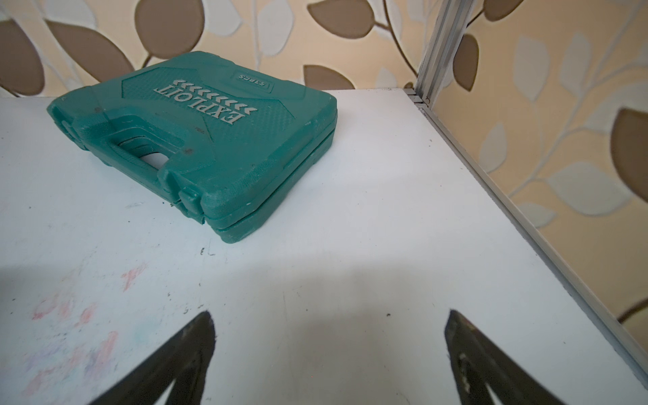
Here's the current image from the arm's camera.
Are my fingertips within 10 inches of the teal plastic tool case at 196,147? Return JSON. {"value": true}
